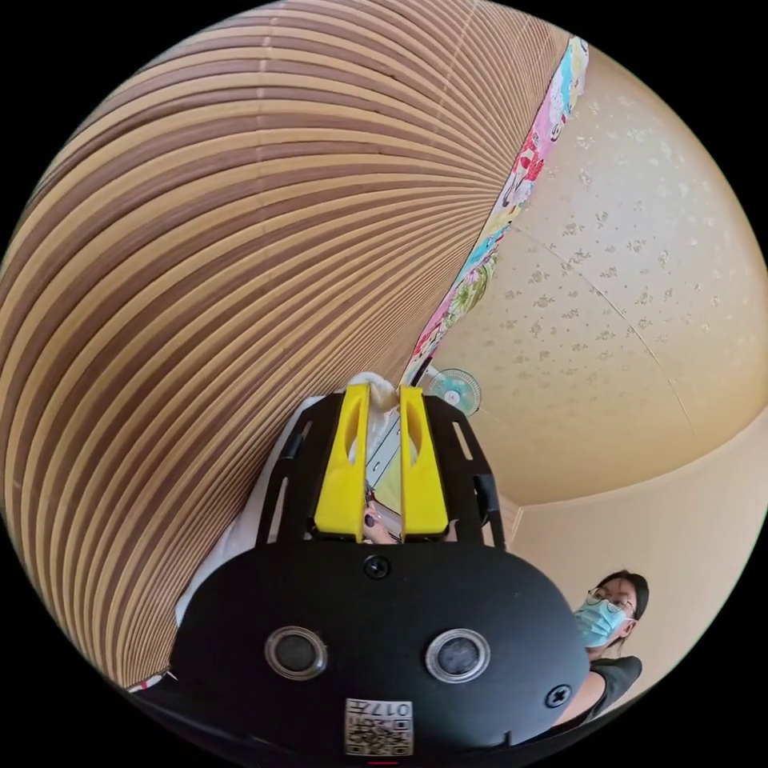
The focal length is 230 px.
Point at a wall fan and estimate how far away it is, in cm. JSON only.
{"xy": [457, 388], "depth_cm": 126.8}
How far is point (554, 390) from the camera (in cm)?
114.7
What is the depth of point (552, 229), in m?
0.604
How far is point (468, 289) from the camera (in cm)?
72.4
